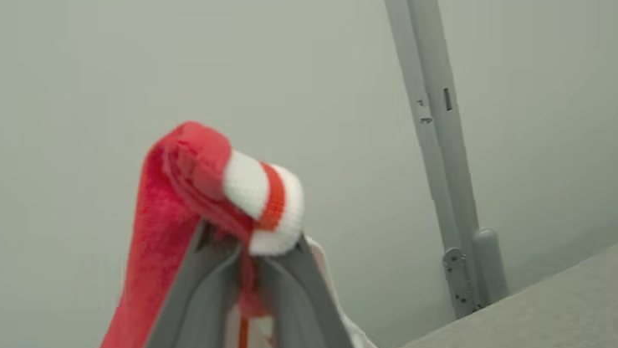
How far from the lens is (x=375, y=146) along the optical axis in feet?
2.07

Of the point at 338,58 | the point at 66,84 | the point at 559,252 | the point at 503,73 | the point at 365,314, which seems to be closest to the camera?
the point at 66,84

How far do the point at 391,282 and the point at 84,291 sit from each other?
491 mm

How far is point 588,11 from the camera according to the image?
67.4 cm

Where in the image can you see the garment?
(152, 255)

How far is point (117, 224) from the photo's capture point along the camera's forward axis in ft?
1.79

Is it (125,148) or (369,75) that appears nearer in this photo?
(125,148)

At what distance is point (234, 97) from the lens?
0.54 meters

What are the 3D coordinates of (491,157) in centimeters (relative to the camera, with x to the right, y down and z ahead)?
(28.3, -2.6, 70.6)

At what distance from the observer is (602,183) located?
2.577ft

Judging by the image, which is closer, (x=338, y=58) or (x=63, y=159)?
(x=63, y=159)

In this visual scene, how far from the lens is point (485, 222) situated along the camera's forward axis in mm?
743

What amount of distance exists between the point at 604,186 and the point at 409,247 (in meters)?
0.36

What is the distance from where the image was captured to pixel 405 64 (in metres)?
0.61

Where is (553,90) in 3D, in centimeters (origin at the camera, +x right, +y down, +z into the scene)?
(37.2, -12.9, 69.8)

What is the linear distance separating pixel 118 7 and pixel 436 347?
0.52m

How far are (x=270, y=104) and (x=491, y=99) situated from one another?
1.126 ft

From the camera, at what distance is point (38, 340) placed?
56.0cm
